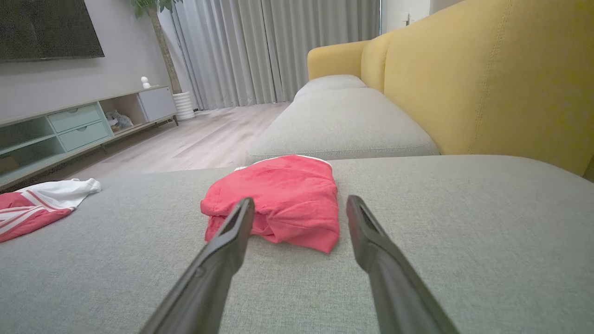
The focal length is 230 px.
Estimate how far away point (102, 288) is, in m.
0.241
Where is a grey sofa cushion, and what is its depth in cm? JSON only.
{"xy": [345, 123], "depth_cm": 72.0}
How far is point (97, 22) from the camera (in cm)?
223.3
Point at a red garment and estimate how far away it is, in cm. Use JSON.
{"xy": [287, 182], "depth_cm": 29.3}
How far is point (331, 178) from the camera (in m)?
0.323
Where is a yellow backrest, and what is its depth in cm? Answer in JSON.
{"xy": [489, 63], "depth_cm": 46.1}
